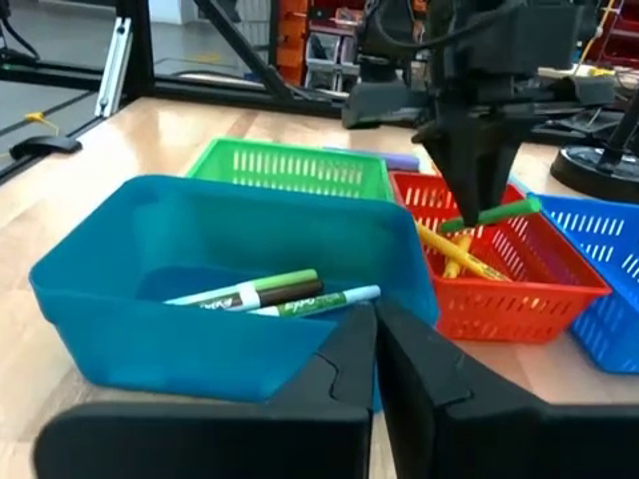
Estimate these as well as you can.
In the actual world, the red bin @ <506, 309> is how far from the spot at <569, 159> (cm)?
The distance is about 38.4 centimeters.
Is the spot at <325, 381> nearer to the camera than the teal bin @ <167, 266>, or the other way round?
The spot at <325, 381> is closest.
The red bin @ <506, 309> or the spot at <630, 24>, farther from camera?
The spot at <630, 24> is deeper.
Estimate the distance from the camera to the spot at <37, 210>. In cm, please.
It's about 36.2 centimeters away.
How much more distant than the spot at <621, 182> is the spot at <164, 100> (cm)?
15.7 centimeters behind.
